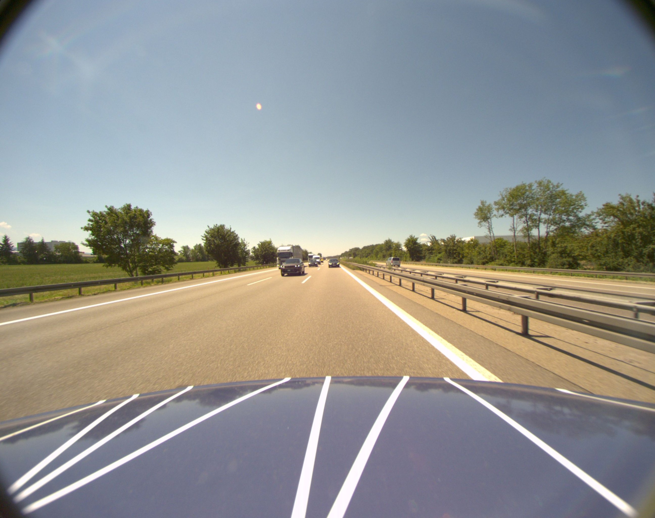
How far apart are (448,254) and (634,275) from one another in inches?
1267

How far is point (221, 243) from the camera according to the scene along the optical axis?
37857 millimetres

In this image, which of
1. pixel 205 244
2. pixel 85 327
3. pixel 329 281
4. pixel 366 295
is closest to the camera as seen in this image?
pixel 85 327

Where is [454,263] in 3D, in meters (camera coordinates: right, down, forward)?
(25.49, 0.34, 46.74)

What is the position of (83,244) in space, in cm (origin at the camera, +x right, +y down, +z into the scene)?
(-2061, -142, 1933)

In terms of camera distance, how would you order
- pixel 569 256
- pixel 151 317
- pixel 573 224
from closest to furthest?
pixel 151 317
pixel 569 256
pixel 573 224

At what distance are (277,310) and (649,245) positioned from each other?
97.4ft

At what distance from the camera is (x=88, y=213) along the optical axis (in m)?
19.9

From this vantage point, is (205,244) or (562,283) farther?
(205,244)

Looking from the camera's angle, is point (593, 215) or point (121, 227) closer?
point (121, 227)

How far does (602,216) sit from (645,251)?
5.35 metres

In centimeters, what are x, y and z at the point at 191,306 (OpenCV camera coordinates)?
(-519, 170, 872)

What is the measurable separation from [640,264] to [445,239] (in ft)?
100

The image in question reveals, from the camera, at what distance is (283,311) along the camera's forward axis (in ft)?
24.2

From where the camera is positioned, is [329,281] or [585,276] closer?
[329,281]

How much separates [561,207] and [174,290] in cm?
3963

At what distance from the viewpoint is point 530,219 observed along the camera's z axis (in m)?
29.2

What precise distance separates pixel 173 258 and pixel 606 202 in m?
44.0

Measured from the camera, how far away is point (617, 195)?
21.7m

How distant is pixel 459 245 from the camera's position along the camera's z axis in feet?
154

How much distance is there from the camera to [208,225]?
39.2 m

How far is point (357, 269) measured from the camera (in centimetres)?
2817

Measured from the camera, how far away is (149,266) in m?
24.3
